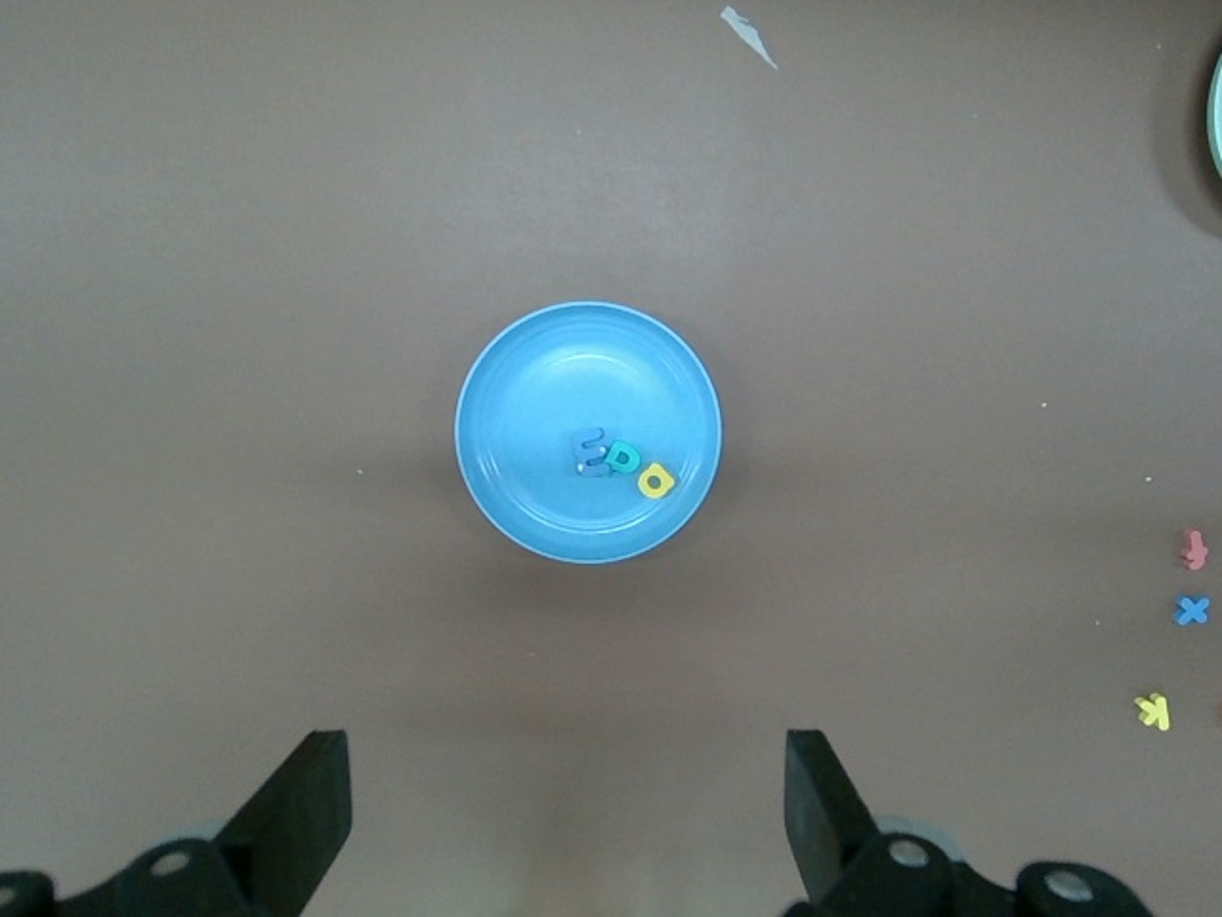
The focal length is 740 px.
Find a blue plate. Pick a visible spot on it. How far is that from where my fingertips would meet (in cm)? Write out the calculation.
Where the fingertips would meet: pixel (570, 746), depth ≈ 16.4 cm
Blue plate: pixel (575, 367), depth ≈ 55.6 cm
Forward = object depth - fingertip depth = 55.6 - 16.4 = 39.2 cm
Right of the fingertips ≈ -2.1 cm
Down from the fingertips ≈ -13.7 cm
Total distance = sqrt(forward^2 + right^2 + down^2) = sqrt(39.2^2 + (-2.1)^2 + (-13.7)^2) = 41.6 cm
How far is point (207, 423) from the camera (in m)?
0.563
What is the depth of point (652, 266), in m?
0.549
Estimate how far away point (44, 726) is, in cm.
60.9
